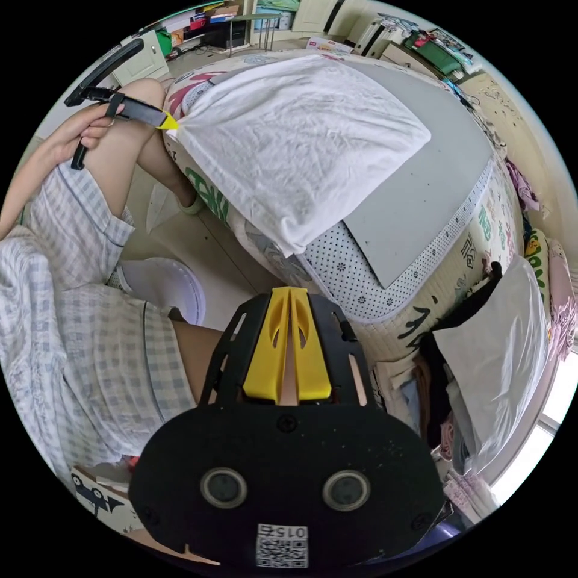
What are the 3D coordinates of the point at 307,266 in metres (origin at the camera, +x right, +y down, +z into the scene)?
(0.026, -0.039, 0.231)

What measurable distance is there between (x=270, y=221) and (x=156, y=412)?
0.255m

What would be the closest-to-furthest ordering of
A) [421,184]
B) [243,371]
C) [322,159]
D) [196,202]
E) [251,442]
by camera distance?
[251,442] → [243,371] → [322,159] → [421,184] → [196,202]

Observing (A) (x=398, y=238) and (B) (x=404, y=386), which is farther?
(B) (x=404, y=386)

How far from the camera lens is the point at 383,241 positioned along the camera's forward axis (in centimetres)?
20.6

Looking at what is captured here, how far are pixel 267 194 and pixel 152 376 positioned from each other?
0.255m

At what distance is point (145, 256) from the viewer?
62.4cm

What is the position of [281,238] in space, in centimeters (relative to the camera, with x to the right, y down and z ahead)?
(-0.9, -6.6, 19.5)

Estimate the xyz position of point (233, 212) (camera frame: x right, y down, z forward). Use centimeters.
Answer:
(-10.0, -14.6, 27.4)

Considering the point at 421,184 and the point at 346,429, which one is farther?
the point at 421,184

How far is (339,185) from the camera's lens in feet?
0.552

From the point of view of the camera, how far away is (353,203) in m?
0.182

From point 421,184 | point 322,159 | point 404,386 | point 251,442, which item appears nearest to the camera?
point 251,442

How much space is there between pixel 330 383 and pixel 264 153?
237 mm

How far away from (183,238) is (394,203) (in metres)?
0.787

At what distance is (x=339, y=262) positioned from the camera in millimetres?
217

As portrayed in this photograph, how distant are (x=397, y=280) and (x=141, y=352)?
36.5cm

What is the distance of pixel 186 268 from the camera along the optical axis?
63.6 cm

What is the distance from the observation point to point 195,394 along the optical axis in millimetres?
150

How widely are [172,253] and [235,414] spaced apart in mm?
828

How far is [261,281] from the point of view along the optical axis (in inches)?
28.91

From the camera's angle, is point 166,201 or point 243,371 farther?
point 166,201

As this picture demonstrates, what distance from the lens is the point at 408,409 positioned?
0.869 ft
